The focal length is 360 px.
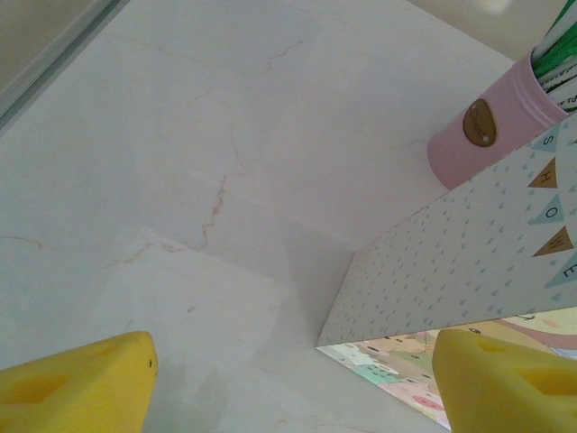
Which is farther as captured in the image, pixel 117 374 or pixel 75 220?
pixel 75 220

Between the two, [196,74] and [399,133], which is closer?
[196,74]

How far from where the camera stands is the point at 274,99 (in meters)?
0.426

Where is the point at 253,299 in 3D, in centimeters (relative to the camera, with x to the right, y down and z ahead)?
(-3.2, 7.7, 32.5)

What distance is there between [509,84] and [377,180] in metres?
0.164

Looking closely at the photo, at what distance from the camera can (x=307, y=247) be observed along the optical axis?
1.187ft

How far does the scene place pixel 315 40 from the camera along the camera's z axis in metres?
0.492

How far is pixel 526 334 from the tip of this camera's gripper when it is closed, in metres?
0.116

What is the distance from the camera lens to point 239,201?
0.359 metres

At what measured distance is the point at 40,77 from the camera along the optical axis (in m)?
0.353

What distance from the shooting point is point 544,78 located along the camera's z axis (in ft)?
1.073

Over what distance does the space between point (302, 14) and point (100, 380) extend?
543 mm

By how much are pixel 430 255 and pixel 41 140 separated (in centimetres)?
34.7

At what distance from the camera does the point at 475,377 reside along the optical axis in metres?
0.074

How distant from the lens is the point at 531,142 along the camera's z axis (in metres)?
0.194

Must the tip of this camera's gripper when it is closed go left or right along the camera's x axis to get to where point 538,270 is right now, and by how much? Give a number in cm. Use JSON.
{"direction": "right", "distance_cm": 10.0}

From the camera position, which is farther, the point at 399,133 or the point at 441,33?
the point at 441,33

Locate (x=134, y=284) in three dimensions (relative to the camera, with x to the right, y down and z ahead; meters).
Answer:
(-0.131, 0.058, 0.300)

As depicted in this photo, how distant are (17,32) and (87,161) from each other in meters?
0.165

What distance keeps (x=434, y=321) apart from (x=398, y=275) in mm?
66

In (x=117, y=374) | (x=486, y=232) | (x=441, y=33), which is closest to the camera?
(x=117, y=374)

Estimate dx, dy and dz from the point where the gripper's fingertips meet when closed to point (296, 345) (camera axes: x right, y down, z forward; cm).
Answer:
(0.5, 8.2, 22.6)

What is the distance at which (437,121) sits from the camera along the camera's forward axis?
501 mm

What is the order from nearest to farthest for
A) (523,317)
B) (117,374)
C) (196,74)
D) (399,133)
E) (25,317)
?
1. (117,374)
2. (523,317)
3. (25,317)
4. (196,74)
5. (399,133)

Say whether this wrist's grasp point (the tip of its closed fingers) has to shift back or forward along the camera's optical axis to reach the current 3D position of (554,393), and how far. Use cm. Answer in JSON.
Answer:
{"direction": "back", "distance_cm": 2.4}

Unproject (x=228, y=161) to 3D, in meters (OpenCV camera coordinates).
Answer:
(-0.064, -0.058, 0.374)

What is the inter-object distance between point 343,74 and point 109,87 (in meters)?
0.291
